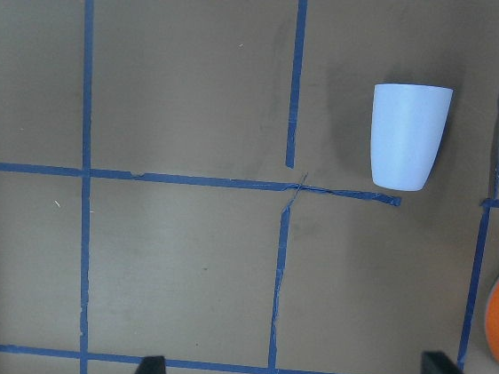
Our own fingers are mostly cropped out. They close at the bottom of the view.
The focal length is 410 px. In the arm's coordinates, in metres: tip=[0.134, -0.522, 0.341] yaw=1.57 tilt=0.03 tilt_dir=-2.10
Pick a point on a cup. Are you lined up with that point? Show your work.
Cup: pixel (409, 111)
Going straight down, the gripper lands at: (280, 236)
Gap right in the image ≈ 0.131 m
Gap up in the image ≈ 0.135 m
Image right, in the arm's axes = (cos(yaw), sin(yaw)) = (cos(1.57), sin(1.57)) = (0.001, 1.000)
Image up, in the arm's axes = (-sin(yaw), cos(yaw)) = (-1.000, 0.001)
Move = gap right * image right + gap up * image up = 0.131 * (0.001, 1.000) + 0.135 * (-1.000, 0.001) = (-0.135, 0.131) m
New position = tip + move = (0.134, -0.522) + (-0.135, 0.131) = (-0.001, -0.391) m
Distance to move = sqrt((-0.135)^2 + 0.131^2) = 0.188 m
Lined up (within 0.02 m)? 0.188 >= 0.02, so no
